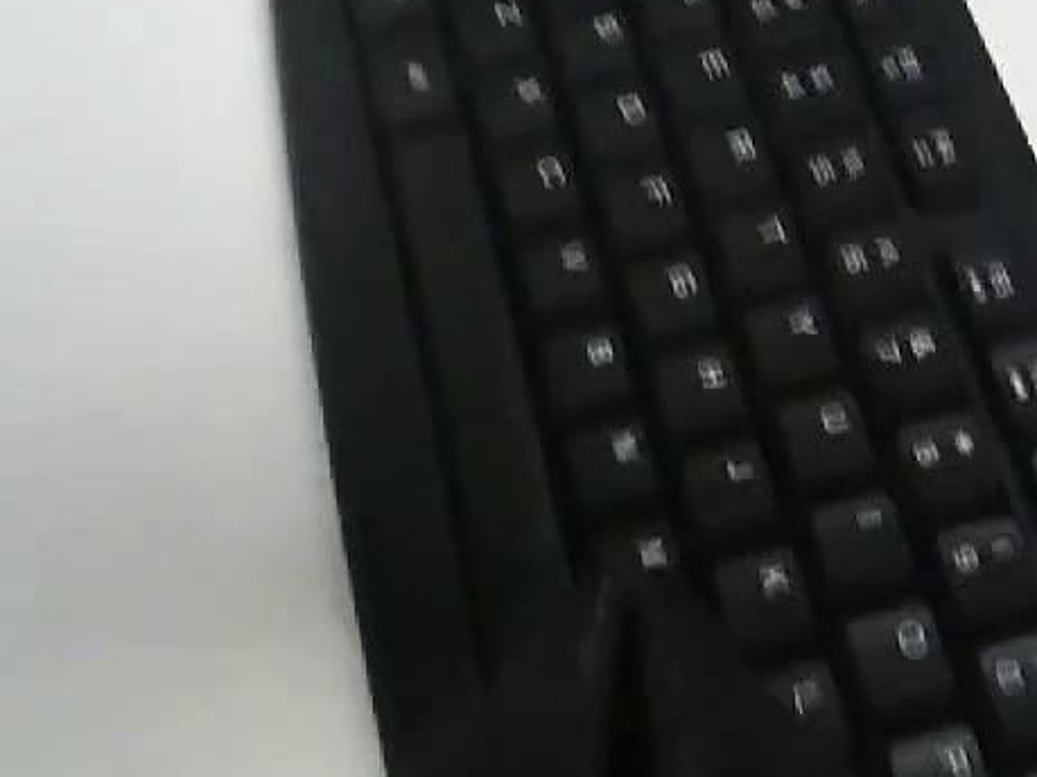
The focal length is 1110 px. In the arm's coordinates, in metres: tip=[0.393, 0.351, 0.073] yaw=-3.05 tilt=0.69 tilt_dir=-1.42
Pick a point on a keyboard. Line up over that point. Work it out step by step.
Keyboard: at (699, 285)
Spot straight below the gripper: (629, 735)
Offset right in the picture ≈ 0.012 m
Offset up in the picture ≈ 0.080 m
Picture right, in the arm's axes = (cos(yaw), sin(yaw)) = (cos(-3.05), sin(-3.05)) = (-0.996, -0.091)
Picture up, in the arm's axes = (-sin(yaw), cos(yaw)) = (0.091, -0.996)
Move = offset right × picture right + offset up × picture up = 0.012 × (-0.996, -0.091) + 0.080 × (0.091, -0.996) = (-0.005, -0.081) m
Target = tip + move = (0.393, 0.351) + (-0.005, -0.081) = (0.388, 0.270) m
Length of the move = √((-0.005)² + (-0.081)²) = 0.081 m
Lined up before moving (within 0.02 m)? 0.081 ≥ 0.02, so no
